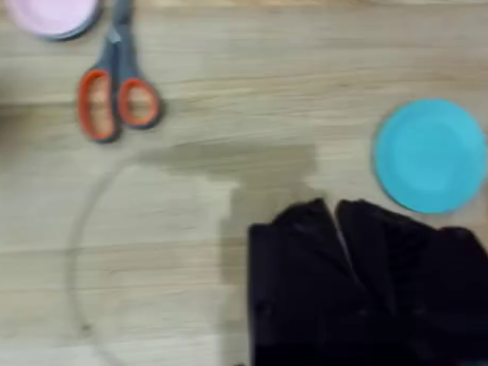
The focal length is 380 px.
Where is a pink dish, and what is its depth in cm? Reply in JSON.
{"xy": [54, 7], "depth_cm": 36.5}
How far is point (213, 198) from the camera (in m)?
0.376
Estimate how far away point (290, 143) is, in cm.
38.3
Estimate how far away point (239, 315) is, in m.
0.373
